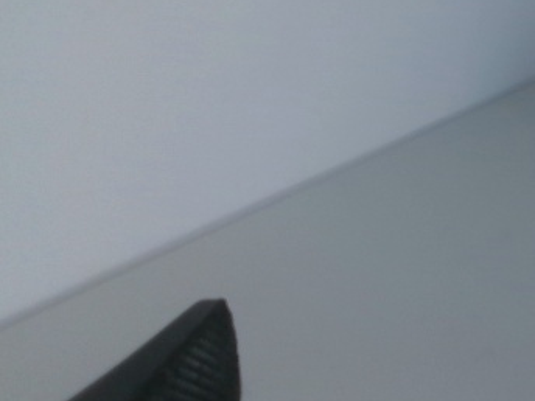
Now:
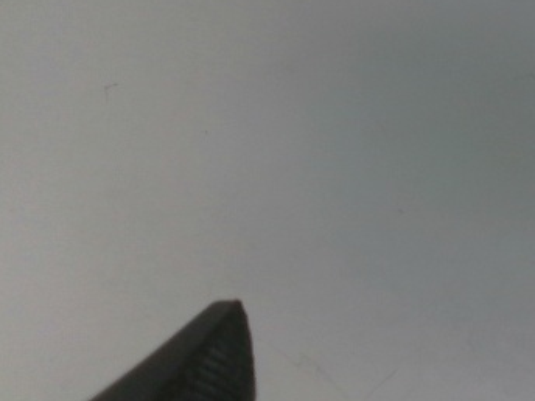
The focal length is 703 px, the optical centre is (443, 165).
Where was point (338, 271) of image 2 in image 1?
out of view
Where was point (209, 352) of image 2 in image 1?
on the gripper
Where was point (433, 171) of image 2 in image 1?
out of view
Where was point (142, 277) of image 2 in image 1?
out of view
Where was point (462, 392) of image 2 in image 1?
out of view
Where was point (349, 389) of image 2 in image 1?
out of view
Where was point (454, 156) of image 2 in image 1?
out of view
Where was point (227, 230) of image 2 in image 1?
out of view
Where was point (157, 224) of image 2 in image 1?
out of view
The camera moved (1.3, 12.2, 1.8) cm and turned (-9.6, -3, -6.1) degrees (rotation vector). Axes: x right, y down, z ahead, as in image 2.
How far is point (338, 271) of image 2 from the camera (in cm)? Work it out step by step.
Same point in image 1: out of view, so can't triangulate
Depth by eye ≈ 38.2 cm
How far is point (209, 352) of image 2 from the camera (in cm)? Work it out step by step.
Same point in image 1: it moves with the camera, so can't triangulate
Depth by eye ≈ 9.6 cm
